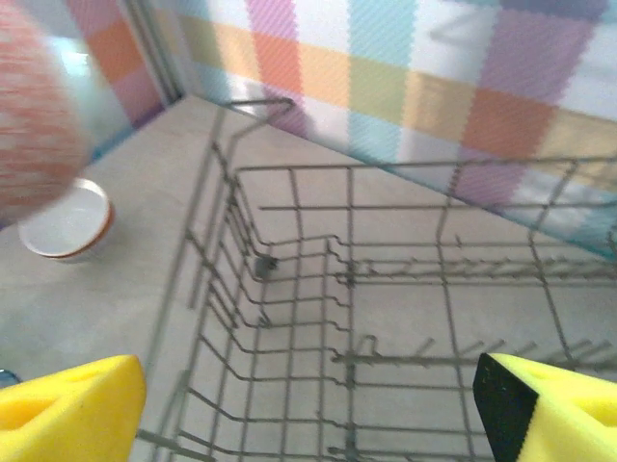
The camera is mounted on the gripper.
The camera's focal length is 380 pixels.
Which side would I find the dish rack seen at (349, 279) on relative to my fingers, left or right?
Right.
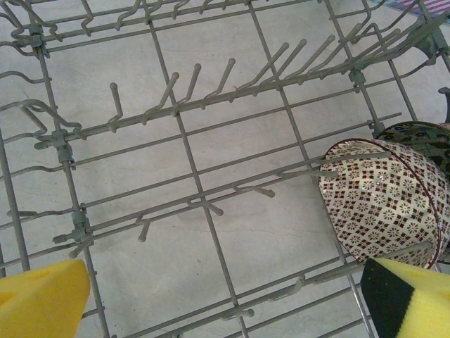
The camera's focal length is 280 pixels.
Which side would I find the checked bowl seen at (380, 204) on relative to my fingers, left or right?
Right.
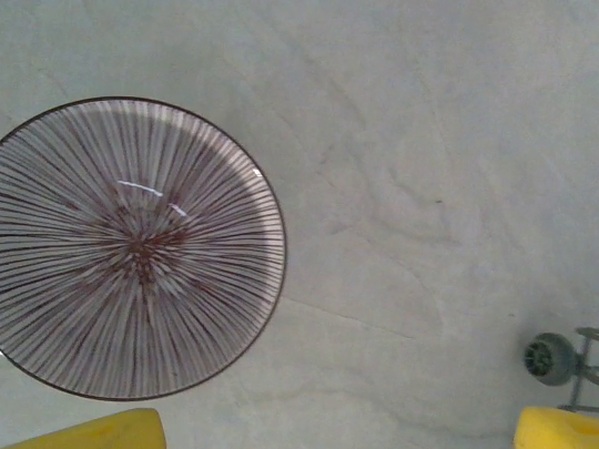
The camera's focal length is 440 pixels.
Which side would I find the rack wheel on relative to my fingers, left or right?
Right.
